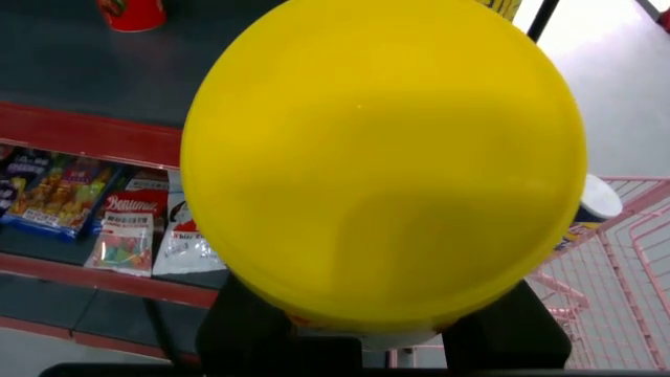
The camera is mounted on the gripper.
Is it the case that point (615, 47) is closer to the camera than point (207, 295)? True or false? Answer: false
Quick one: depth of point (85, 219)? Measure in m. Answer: 0.673
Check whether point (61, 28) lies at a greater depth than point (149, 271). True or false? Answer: false
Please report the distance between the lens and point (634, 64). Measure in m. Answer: 2.222
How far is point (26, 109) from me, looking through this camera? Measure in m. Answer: 0.306
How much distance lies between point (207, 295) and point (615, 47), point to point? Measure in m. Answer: 2.925
